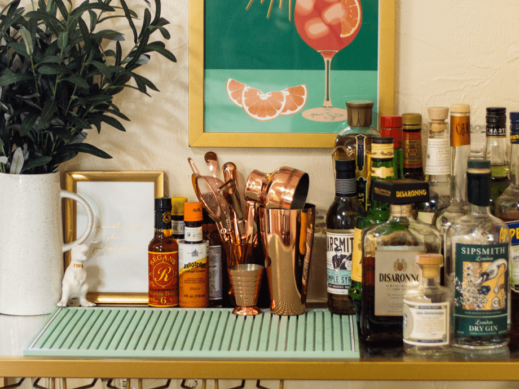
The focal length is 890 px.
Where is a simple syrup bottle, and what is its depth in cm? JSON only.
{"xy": [341, 237], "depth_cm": 123.6}
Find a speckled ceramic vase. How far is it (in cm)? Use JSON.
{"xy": [30, 242], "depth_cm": 130.2}
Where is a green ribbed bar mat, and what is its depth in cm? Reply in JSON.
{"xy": [194, 335], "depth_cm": 119.9}
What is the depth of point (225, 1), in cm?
140.5
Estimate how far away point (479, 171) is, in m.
1.153
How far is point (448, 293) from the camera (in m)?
1.156
